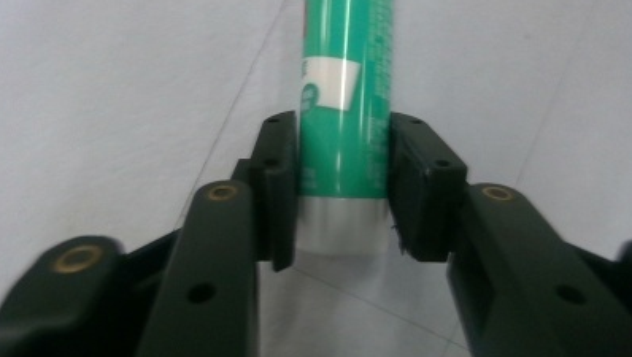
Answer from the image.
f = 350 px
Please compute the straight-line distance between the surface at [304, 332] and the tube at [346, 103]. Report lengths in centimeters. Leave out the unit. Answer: 7.1
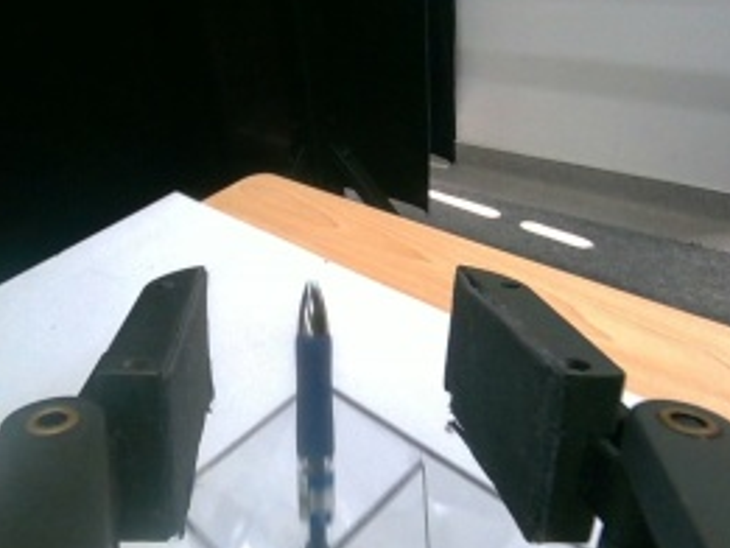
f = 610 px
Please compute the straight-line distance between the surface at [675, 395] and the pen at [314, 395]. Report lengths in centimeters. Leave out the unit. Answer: 23.3
